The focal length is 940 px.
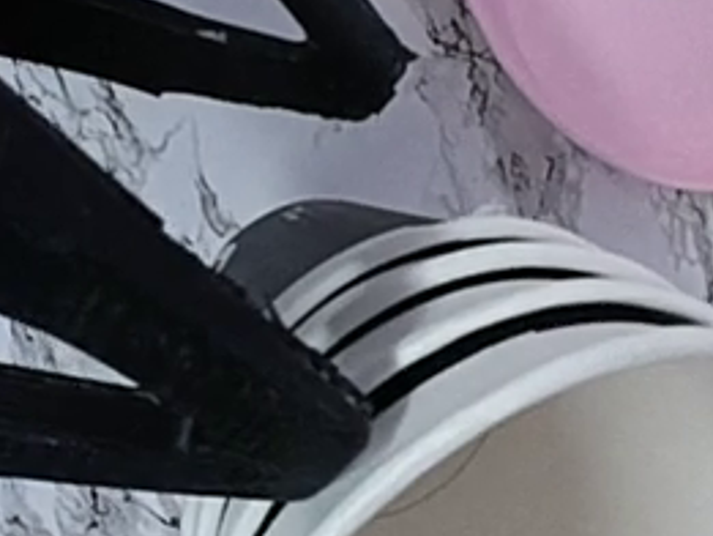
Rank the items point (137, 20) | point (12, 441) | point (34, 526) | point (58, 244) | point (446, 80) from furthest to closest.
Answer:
point (446, 80) > point (34, 526) > point (137, 20) > point (12, 441) > point (58, 244)

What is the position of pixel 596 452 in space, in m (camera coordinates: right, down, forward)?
(0.041, 0.031, 0.156)

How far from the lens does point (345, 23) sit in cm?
13.6

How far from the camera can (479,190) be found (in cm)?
33.6

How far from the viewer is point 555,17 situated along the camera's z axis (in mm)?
337

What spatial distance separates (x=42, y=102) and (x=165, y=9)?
0.17m

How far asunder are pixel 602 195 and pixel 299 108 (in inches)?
8.87

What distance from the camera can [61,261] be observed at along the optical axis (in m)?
0.07

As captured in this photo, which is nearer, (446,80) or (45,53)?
(45,53)

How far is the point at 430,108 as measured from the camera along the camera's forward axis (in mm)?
330

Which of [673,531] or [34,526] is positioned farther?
[34,526]

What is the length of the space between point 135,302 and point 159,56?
0.274ft

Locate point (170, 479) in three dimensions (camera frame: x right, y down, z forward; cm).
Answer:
(-1.8, 2.1, 9.1)

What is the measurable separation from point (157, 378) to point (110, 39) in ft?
0.27

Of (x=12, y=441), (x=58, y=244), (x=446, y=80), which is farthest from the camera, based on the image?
(x=446, y=80)

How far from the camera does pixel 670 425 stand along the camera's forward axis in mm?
140

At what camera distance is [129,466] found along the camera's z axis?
0.09 m

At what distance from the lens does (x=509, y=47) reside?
1.064 ft

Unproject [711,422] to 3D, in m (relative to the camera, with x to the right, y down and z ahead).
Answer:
(0.053, 0.023, 0.132)

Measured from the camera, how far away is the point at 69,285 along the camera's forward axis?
68 millimetres

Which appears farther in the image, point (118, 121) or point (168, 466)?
point (118, 121)
